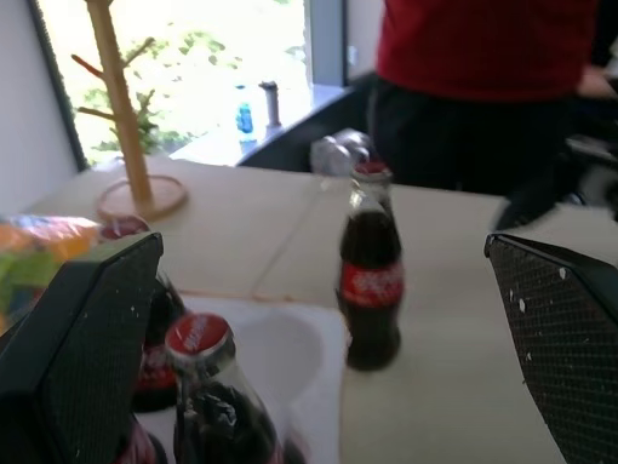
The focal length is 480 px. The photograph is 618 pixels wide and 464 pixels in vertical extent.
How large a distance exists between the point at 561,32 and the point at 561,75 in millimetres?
77

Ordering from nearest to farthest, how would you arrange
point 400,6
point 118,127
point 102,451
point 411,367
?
point 102,451
point 411,367
point 118,127
point 400,6

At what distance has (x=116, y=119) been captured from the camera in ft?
2.064

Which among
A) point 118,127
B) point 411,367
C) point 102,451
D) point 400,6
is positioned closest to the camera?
point 102,451

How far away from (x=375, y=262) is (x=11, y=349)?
310 millimetres

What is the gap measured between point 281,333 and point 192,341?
0.132 meters

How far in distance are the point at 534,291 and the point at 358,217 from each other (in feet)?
0.876

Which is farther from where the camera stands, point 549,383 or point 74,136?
point 74,136

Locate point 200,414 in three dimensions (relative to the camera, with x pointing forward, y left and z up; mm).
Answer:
(204, 46, -78)

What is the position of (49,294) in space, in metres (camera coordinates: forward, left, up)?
(0.069, 0.039, -0.009)

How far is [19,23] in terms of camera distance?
871 millimetres

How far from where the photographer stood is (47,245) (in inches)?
18.63

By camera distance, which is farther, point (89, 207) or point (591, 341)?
point (89, 207)

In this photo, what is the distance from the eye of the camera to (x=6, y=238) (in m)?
0.468

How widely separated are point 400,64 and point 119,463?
0.848 meters

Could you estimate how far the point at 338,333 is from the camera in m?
0.317

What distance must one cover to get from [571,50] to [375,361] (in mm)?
777

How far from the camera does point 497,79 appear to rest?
87.5 centimetres

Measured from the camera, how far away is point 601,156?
10.73 inches

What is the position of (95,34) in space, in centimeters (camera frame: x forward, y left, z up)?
(58.3, 27.3, 25.3)

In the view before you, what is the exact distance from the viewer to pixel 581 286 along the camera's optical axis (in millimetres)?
77

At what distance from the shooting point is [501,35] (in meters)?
0.848

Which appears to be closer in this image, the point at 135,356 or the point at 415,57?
the point at 135,356
